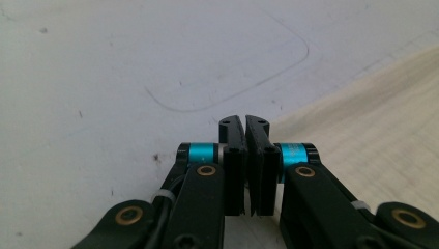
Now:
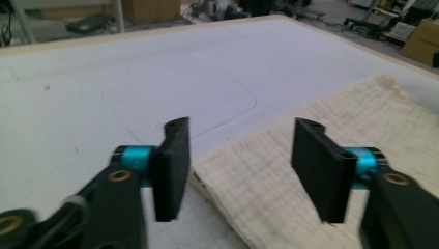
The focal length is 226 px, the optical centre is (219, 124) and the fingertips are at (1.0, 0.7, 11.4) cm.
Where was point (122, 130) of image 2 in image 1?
[137, 87]
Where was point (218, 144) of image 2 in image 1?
[262, 109]
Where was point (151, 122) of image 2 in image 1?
[174, 78]
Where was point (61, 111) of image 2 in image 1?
[62, 62]
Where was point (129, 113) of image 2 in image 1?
[146, 65]
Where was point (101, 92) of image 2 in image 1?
[110, 37]
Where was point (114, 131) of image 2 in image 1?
[127, 89]
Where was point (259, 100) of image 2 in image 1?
[312, 48]
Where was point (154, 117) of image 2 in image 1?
[178, 71]
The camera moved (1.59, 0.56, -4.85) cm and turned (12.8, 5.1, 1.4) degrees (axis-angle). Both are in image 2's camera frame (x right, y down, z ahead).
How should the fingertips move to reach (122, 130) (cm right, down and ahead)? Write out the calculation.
In image 1: (137, 87)
Lens distortion: small
Corrected for the turn = (137, 87) rotated by (-12.8, -5.1, -1.4) degrees = (114, 140)
Parallax in y = 140 - 130 = 10 px
Pixels from centre = 140 - 124 = 16 px
Depth = (focal length × move down - pixels from centre × move ahead) / parallax = (226 × 0.56 - 16 × (-4.85)) / 10 = (126.56 - (-77.6)) / 10 = 204.16 / 10 = 20.4 cm
Right of the camera = (x - centre x) × depth / focal length = (122 - 219) × 20.4 / 226 = -8.8 cm
Down from the camera = (y - centre y) × depth / focal length = (130 - 124) × 20.4 / 226 = 0.5 cm
From the fingertips = (right, down, depth) - fingertips = (-8.8, 0.5, 20.4) - (1.0, 0.7, 11.4) = (-9.8, -0.2, 9.0) cm
If I closed now, would that point be between the fingertips? no
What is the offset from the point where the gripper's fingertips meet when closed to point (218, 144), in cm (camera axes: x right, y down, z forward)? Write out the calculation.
In image 1: (262, 109)
Lens distortion: small
Corrected for the turn = (262, 109) rotated by (-12.8, -5.1, -1.4) degrees = (242, 159)
Parallax in x = 242 - 218 = 24 px
Pixels from centre = 242 - 219 = 23 px
Depth = (focal length × move right - pixels from centre × move ahead) / parallax = (226 × 1.59 - 23 × (-4.85)) / 24 = (359.34 - (-111.55)) / 24 = 470.89 / 24 = 19.6 cm
Right of the camera = (x - centre x) × depth / focal length = (218 - 219) × 19.6 / 226 = -0.1 cm
Down from the camera = (y - centre y) × depth / focal length = (144 - 124) × 19.6 / 226 = 1.7 cm
From the fingertips = (right, down, depth) - fingertips = (-0.1, 1.7, 19.6) - (1.0, 0.7, 11.4) = (-1.1, 1.0, 8.2) cm
If I closed now, would that point be between the fingertips? no
